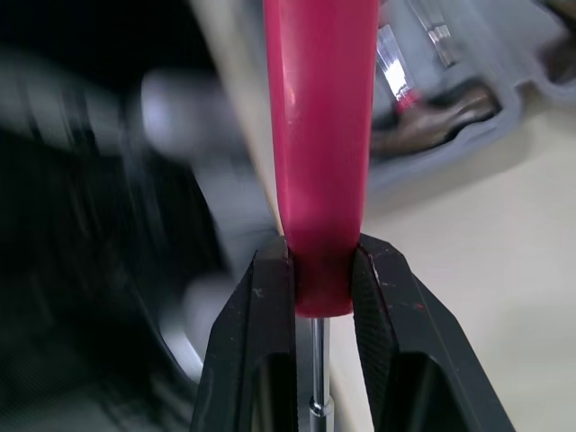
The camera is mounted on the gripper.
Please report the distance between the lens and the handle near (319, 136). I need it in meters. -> 0.075
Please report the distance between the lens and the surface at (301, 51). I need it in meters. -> 0.069
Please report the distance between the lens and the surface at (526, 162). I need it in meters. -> 0.174
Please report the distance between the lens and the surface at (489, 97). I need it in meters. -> 0.175
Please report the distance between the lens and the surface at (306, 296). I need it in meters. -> 0.090
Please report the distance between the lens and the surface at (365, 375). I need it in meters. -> 0.075
